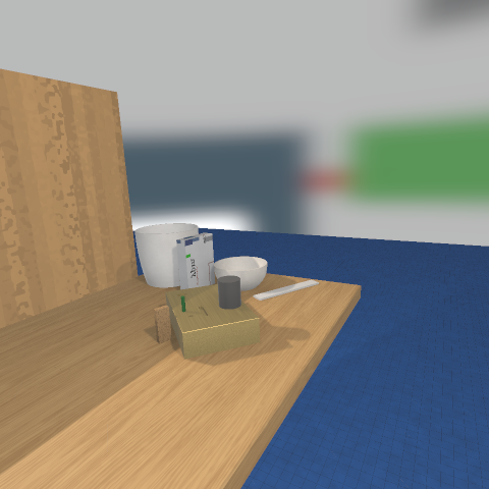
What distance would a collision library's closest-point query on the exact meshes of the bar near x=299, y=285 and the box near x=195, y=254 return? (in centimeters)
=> 12.5
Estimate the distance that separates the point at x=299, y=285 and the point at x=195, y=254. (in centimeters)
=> 23.4
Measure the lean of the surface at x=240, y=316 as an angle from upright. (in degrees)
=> 88
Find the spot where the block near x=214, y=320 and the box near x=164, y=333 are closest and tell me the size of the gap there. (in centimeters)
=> 0.8
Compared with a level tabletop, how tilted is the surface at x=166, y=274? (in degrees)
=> 80
